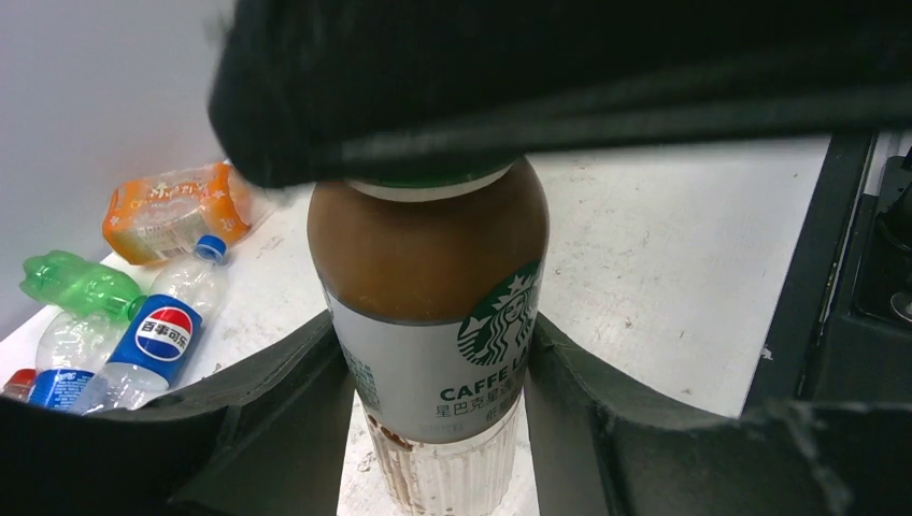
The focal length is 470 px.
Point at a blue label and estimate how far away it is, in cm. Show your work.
Pixel: (162, 332)
Endpoints: (143, 366), (178, 301)
Apparent span = sqrt((178 - 143)^2 + (366 - 301)^2) = 74 px
True span: about 6.8 cm
Distance from the camera = focal length * true span / apparent span = 470 * 6.8 / 74 = 43.2 cm
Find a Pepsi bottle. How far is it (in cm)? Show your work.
Pixel: (138, 375)
Endpoints: (134, 317), (187, 352)
Apparent span = sqrt((187 - 134)^2 + (352 - 317)^2) = 64 px
True span: about 5.8 cm
Distance from the camera = focal length * true span / apparent span = 470 * 5.8 / 64 = 42.6 cm
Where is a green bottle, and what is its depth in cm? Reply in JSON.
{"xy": [74, 284], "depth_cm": 49.2}
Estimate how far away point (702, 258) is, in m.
0.43
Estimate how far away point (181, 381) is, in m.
0.45
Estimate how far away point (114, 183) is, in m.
0.58
